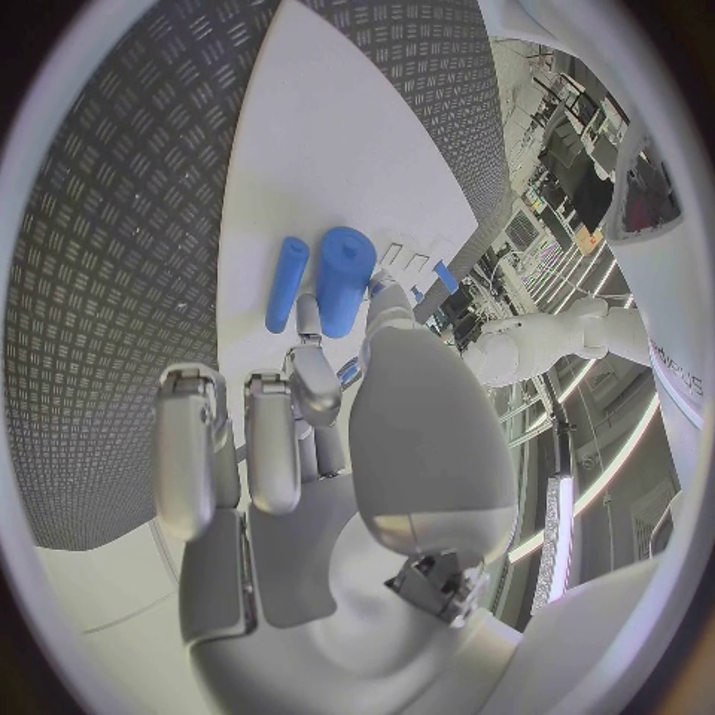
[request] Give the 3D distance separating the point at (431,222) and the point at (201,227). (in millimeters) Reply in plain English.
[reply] Straight-line distance, the point at (431,222) to the point at (201,227): 198 millimeters.
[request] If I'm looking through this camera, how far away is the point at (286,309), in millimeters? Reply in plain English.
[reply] Looking through the camera, the point at (286,309) is about 112 millimeters away.
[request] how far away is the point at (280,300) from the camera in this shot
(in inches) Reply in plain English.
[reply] In camera coordinates, the point at (280,300) has a depth of 4.2 inches.
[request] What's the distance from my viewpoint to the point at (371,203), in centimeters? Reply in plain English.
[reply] Looking through the camera, the point at (371,203) is about 11.5 centimeters away.
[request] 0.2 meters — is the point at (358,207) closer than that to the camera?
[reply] yes
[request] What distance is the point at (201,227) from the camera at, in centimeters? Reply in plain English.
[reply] The range from the camera to the point at (201,227) is 6.4 centimeters.
